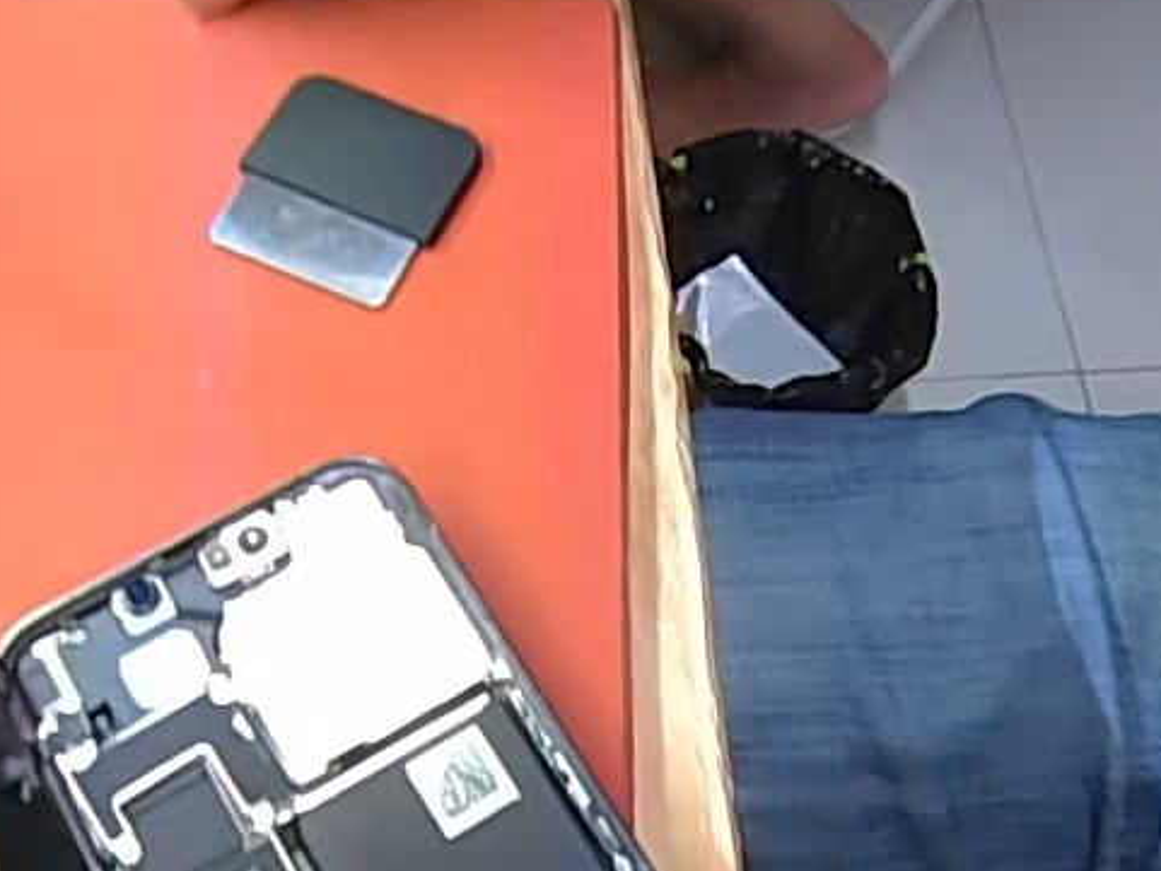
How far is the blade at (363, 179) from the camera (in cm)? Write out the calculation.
Edge pixels: (248, 147), (443, 235)
True size ~ 4.0 cm
Size in pixels = sqrt((443 - 248)**2 + (235 - 147)**2) = 214 px
Focal length ~ 1350 px
Distance from the camera = focal length * true size / size in pixels = 1350 * 4.0 / 214 = 25.2 cm
